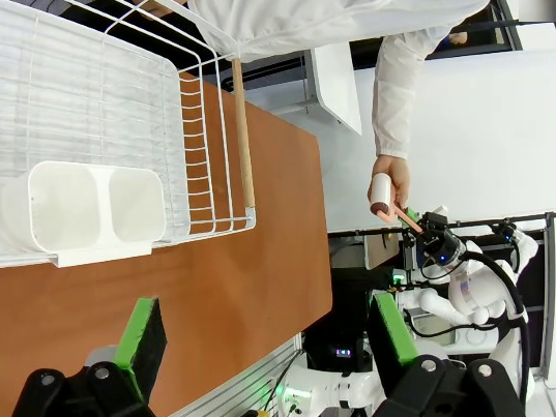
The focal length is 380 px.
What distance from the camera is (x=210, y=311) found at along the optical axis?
0.651 m

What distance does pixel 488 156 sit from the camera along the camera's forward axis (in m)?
1.895

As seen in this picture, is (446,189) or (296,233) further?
(446,189)

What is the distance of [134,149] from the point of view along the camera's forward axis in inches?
20.87

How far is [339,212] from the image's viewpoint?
2.030m

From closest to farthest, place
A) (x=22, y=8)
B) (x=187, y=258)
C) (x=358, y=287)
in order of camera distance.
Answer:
(x=22, y=8)
(x=187, y=258)
(x=358, y=287)

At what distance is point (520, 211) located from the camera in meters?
1.838

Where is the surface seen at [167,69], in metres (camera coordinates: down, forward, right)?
(-0.244, 0.609, -0.193)

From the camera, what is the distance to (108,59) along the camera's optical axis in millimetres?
491

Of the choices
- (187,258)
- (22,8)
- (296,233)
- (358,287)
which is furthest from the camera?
(358,287)

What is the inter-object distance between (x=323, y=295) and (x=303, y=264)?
0.182m

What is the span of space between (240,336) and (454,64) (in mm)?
1969

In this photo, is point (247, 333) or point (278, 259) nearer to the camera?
point (247, 333)

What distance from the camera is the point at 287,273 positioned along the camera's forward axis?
3.134ft

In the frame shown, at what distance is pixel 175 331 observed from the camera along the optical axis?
0.563m

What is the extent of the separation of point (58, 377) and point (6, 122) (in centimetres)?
38.4

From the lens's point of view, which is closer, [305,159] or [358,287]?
[305,159]

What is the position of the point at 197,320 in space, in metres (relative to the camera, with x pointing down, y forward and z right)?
(0.192, 0.615, -0.137)

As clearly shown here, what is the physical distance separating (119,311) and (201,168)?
309 mm

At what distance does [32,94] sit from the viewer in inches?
14.79

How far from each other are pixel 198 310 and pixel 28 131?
40.1 centimetres

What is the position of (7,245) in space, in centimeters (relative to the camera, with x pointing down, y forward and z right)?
(4.2, 32.9, -28.9)

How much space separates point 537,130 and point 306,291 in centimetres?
171.9
